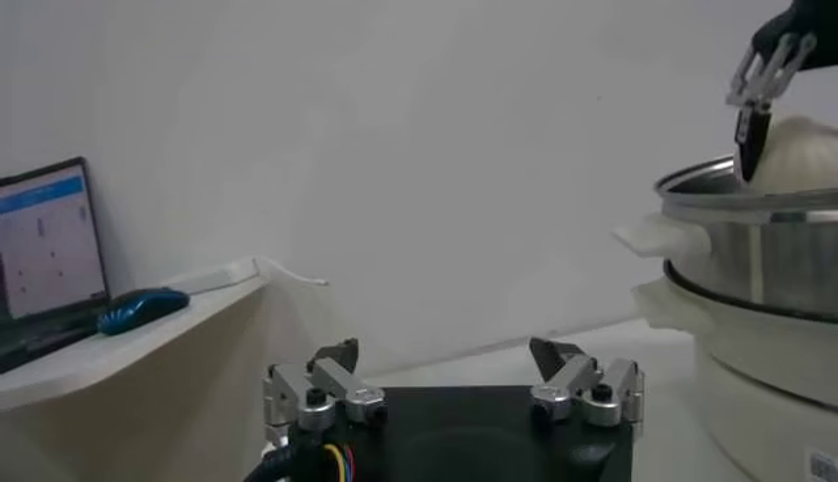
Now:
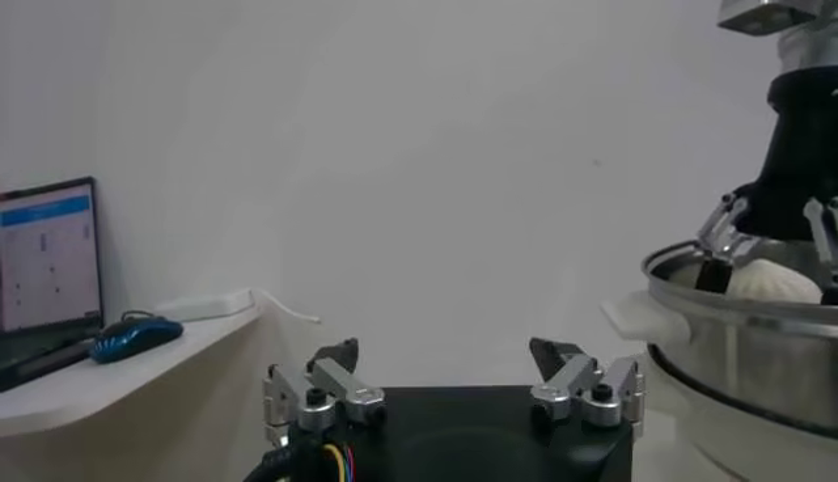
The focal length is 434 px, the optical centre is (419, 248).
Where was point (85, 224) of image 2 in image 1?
[81, 206]
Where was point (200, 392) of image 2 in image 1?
[214, 365]
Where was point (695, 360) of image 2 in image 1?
[716, 271]
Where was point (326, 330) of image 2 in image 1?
[334, 292]
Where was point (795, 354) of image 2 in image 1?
[824, 245]
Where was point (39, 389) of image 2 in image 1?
[51, 362]
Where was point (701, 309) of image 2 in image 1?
[720, 216]
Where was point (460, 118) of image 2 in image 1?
[453, 64]
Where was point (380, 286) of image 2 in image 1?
[384, 244]
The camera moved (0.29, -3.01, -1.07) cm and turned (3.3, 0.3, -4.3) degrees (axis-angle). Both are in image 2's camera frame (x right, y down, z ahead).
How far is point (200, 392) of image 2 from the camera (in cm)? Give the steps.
Same point in image 1: (214, 365)
Lens distortion: small
Corrected for the turn = (214, 365) rotated by (-3.3, -0.3, 4.3) degrees = (199, 376)
Parallax in y = 376 - 392 = -16 px
Pixels from centre = 376 - 248 = 128 px
Depth = (focal length × move down - pixels from centre × move ahead) / parallax = (434 × (-3.01) - 128 × (-1.07)) / (-16) = (-1306.34 - (-136.96)) / (-16) = -1169.38 / (-16) = 73.1 cm
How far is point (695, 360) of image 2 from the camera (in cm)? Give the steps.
Same point in image 1: (716, 271)
Lens distortion: small
Corrected for the turn = (716, 271) rotated by (-3.3, -0.3, 4.3) degrees = (711, 318)
Parallax in y = 318 - 360 = -42 px
Pixels from centre = 318 - 248 = 70 px
Depth = (focal length × move down - pixels from centre × move ahead) / parallax = (434 × (-3.01) - 70 × (-1.07)) / (-42) = (-1306.34 - (-74.9)) / (-42) = -1231.44 / (-42) = 29.3 cm
